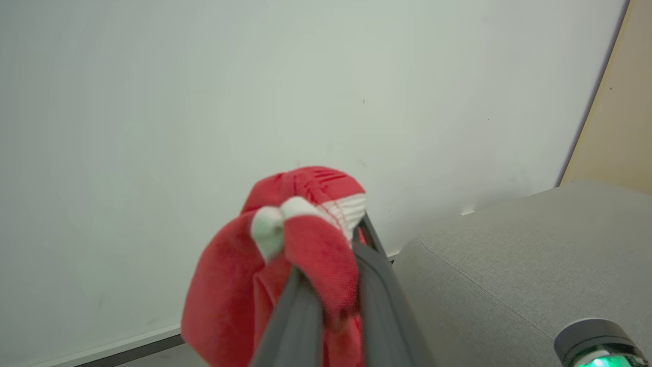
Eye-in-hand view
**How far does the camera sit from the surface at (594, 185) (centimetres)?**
roughly 79.5 cm

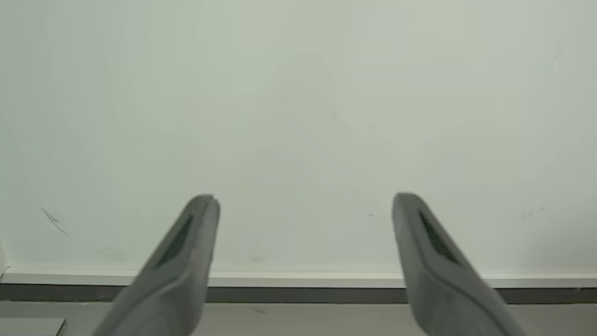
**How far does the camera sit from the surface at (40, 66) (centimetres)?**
roughly 61.6 cm

